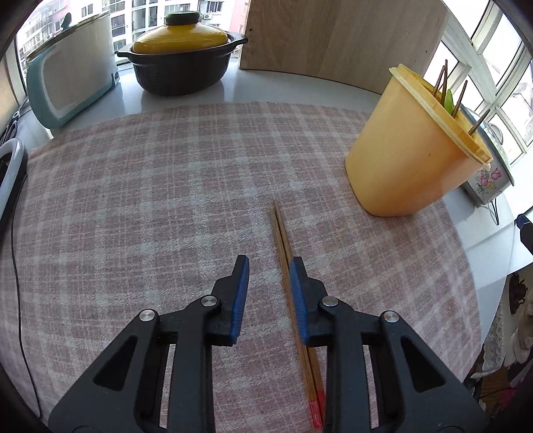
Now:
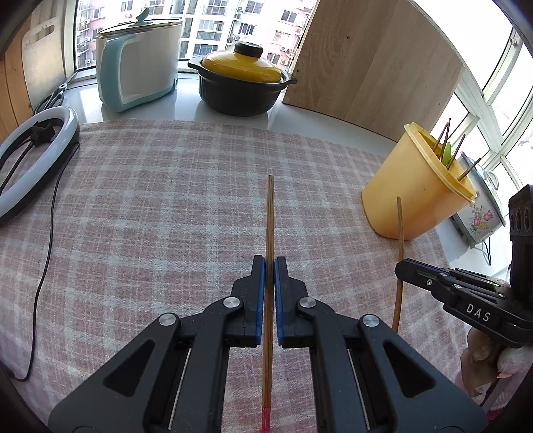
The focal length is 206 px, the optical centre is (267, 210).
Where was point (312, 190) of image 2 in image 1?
[276, 169]
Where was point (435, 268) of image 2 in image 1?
moved
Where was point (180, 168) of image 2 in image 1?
[113, 176]
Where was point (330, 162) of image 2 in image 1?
[301, 127]
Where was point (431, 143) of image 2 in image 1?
[429, 90]
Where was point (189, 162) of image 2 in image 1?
[121, 167]
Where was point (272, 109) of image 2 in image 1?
[227, 77]
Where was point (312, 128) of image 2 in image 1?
[277, 91]
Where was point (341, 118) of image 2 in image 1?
[313, 76]
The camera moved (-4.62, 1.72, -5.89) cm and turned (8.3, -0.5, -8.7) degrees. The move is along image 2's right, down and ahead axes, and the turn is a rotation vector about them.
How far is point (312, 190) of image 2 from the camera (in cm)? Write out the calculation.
In image 1: (276, 169)
Lens distortion: small
With the camera's turn undone = (276, 169) rotated by (-8.3, 0.5, 8.7) degrees = (281, 201)
Disparity in x = 281 − 312 = -31 px
Pixels from centre = 281 − 267 = 14 px
Depth = (focal length × move right − pixels from centre × move ahead) ÷ disparity = (206 × (-4.62) − 14 × (-5.89)) ÷ (-31) = (-951.72 − (-82.46)) ÷ (-31) = -869.26 ÷ (-31) = 28.0 cm
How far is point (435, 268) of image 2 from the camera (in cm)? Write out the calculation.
In image 1: it moved, so can't triangulate
Estimated depth ≈ 13.0 cm
